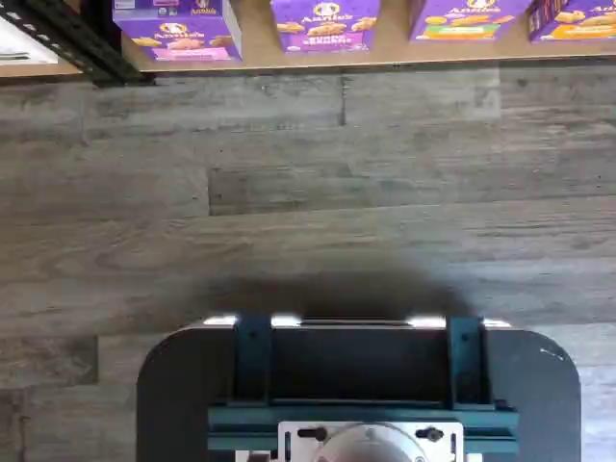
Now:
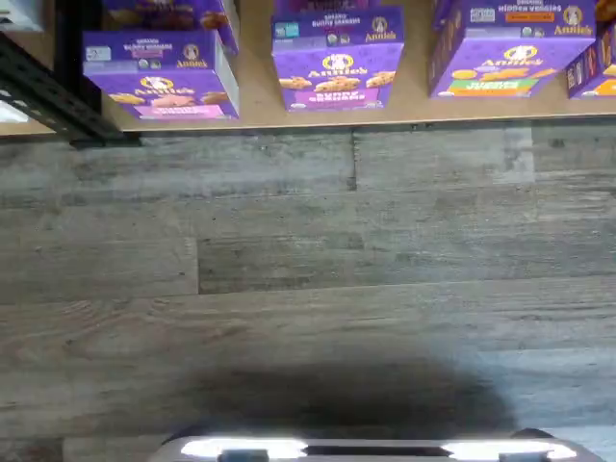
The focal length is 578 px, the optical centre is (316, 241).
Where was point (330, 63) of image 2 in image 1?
[320, 10]
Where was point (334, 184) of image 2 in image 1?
[325, 120]
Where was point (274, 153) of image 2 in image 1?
[273, 92]
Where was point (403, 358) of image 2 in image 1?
[384, 269]
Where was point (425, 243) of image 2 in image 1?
[405, 172]
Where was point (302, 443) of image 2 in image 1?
[297, 320]
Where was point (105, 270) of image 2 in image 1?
[128, 195]
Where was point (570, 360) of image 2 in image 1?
[525, 270]
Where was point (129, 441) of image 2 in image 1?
[153, 338]
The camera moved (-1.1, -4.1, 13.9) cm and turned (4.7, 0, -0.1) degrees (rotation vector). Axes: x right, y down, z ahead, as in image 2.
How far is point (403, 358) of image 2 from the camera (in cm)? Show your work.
Same point in image 1: (384, 269)
Lens distortion: small
Corrected for the turn = (384, 269) rotated by (-4.7, 0, 0.1) degrees = (384, 317)
Shift in y = 317 - 358 = -41 px
Pixels from centre = 317 - 241 = 76 px
Depth = (focal length · move down - pixels from centre · move ahead) / shift = (578 · (-4.1) - 76 · 13.9) / (-41) = (-2369.8 - 1056.4) / (-41) = -3426.2 / (-41) = 83.6 cm
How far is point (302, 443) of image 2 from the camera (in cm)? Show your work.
Same point in image 1: (297, 320)
Lens distortion: small
Corrected for the turn = (297, 320) rotated by (-4.7, 0, 0.1) degrees = (297, 369)
Shift in y = 369 - 443 = -74 px
Pixels from centre = 369 - 241 = 128 px
Depth = (focal length · move down - pixels from centre · move ahead) / shift = (578 · (-4.1) - 128 · 13.9) / (-74) = (-2369.8 - 1779.2) / (-74) = -4149 / (-74) = 56.1 cm
